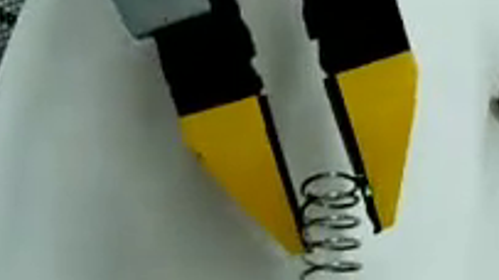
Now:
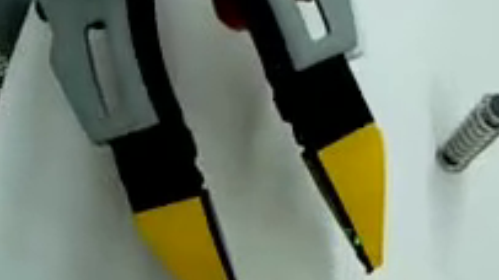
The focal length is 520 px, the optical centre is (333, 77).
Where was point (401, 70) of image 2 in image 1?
[452, 11]
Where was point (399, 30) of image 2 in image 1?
out of view
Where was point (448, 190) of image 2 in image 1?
out of view
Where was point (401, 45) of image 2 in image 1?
out of view
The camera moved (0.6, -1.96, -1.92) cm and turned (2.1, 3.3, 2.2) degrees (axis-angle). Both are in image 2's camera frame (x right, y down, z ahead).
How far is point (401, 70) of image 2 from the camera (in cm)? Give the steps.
Match in image 1: (452, 11)
Lens distortion: small
Without the rotation = (452, 11) rotated by (-2.1, -3.3, -2.2) degrees = (418, 27)
Shift in y = 27 − 70 = -43 px
Pixels from centre = 27 − 77 = -50 px
Depth = (focal length × move down − pixels from centre × move ahead) / shift = (520 × (-1.96) − (-50) × (-1.92)) / (-43) = (-1019.2 − 96) / (-43) = -1115.2 / (-43) = 25.9 cm
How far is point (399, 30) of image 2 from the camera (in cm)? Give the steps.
Match in image 1: out of view, so can't triangulate
Depth ≈ 26.3 cm
